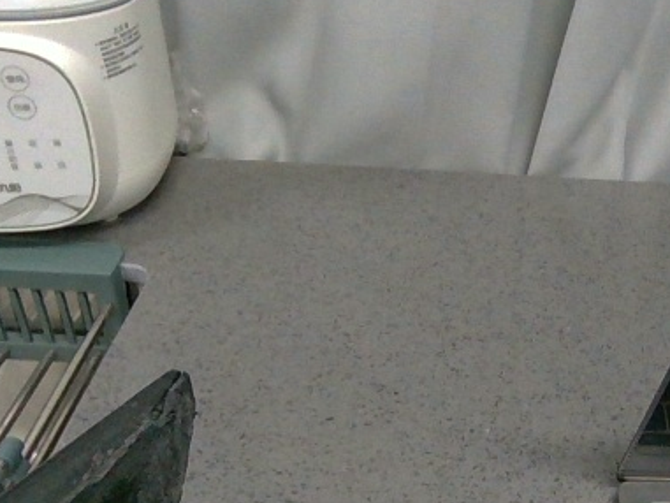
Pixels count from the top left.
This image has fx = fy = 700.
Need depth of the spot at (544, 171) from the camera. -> 65.7 cm
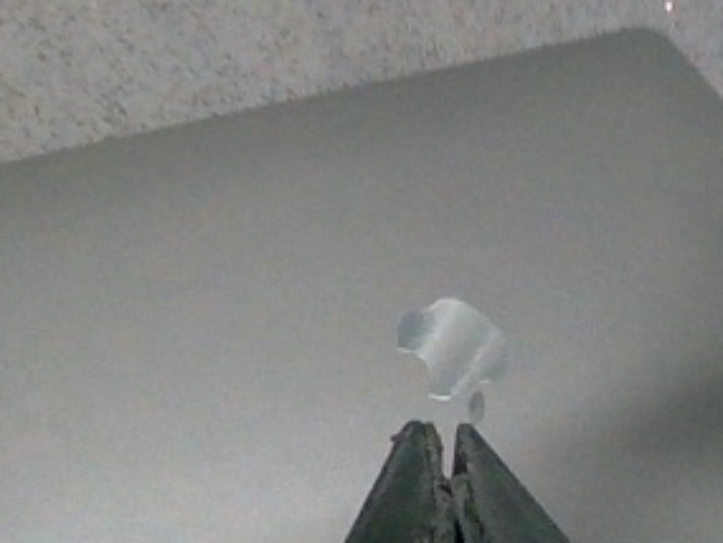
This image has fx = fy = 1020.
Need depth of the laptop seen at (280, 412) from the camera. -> 25.6 cm
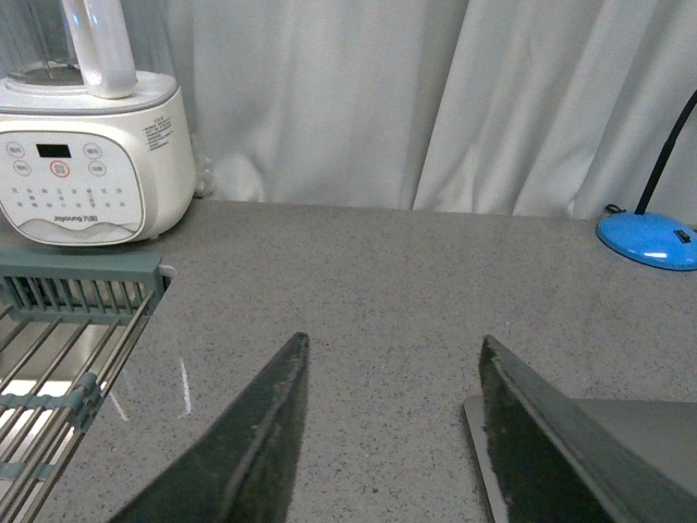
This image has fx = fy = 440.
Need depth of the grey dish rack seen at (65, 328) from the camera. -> 53.0 cm
